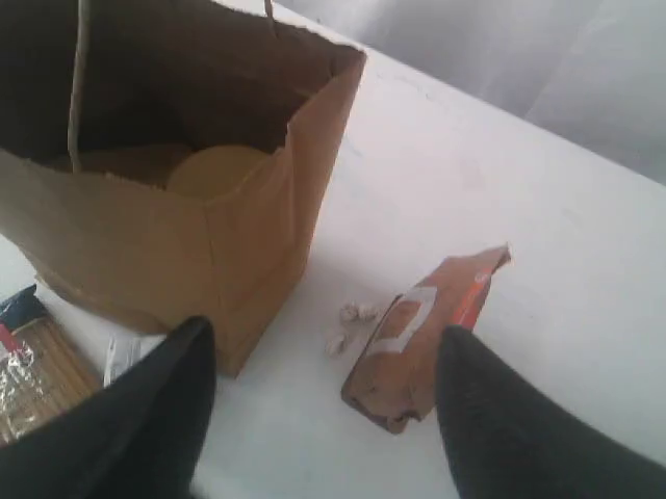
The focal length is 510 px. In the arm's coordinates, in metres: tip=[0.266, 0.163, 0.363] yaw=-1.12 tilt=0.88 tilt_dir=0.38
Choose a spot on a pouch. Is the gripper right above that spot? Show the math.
Pouch: pixel (416, 339)
Spot straight below the gripper: (285, 475)
Gap right in the image ≈ 0.085 m
Gap up in the image ≈ 0.079 m
Image right, in the arm's axes = (cos(yaw), sin(yaw)) = (cos(-1.12), sin(-1.12)) = (0.436, -0.900)
Image up, in the arm's axes = (-sin(yaw), cos(yaw)) = (0.900, 0.436)
Move = gap right · image right + gap up · image up = 0.085 · (0.436, -0.900) + 0.079 · (0.900, 0.436) = (0.108, -0.042) m
Goal = tip + move = (0.266, 0.163) + (0.108, -0.042) = (0.374, 0.121) m
Distance to move = √(0.108² + (-0.042)²) = 0.116 m
Lined up (within 0.02 m)? 0.116 ≥ 0.02, so no
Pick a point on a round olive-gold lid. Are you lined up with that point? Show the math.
Round olive-gold lid: pixel (212, 172)
Spot straight below the gripper: (285, 475)
Gap right in the image ≈ -0.066 m
Gap up in the image ≈ 0.187 m
Image right, in the arm's axes = (cos(yaw), sin(yaw)) = (cos(-1.12), sin(-1.12)) = (0.436, -0.900)
Image up, in the arm's axes = (-sin(yaw), cos(yaw)) = (0.900, 0.436)
Move = gap right · image right + gap up · image up = -0.066 · (0.436, -0.900) + 0.187 · (0.900, 0.436) = (0.140, 0.141) m
Goal = tip + move = (0.266, 0.163) + (0.140, 0.141) = (0.406, 0.304) m
Distance to move = √(0.140² + 0.141²) = 0.199 m
Lined up (within 0.02 m)? 0.199 ≥ 0.02, so no
